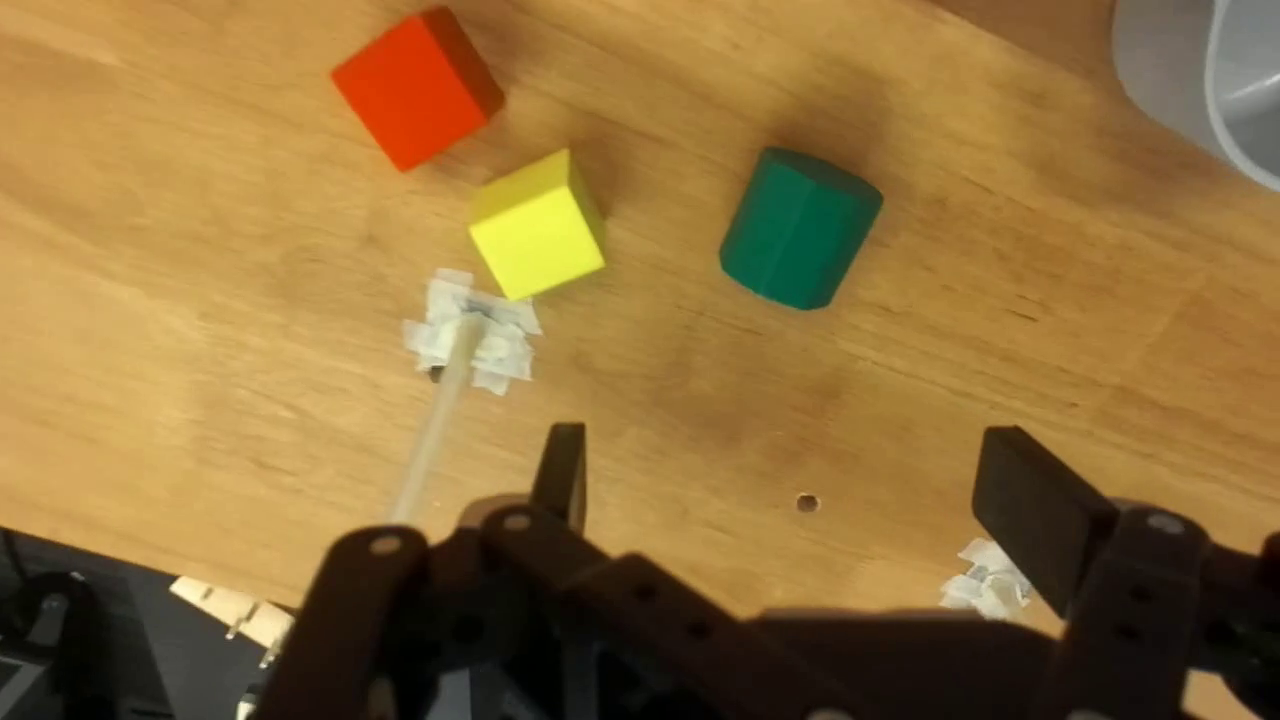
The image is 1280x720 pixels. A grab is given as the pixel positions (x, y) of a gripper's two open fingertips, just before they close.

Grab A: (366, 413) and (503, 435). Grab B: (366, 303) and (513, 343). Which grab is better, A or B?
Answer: A

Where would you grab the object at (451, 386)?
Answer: [[386, 412], [483, 426]]

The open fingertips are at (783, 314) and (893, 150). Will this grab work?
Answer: Yes

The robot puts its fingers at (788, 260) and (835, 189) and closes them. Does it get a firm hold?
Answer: No

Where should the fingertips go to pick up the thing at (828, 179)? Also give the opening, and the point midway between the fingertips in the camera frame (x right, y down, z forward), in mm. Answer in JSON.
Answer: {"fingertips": [[705, 185], [869, 250]], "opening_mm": 59, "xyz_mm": [47, -48, 238]}

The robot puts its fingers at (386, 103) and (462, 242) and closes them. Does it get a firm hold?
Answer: No

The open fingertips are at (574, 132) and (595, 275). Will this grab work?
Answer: Yes

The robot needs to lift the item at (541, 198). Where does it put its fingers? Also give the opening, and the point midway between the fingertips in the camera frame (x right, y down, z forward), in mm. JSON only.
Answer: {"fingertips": [[471, 252], [622, 180]], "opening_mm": 57, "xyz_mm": [-32, -48, 242]}

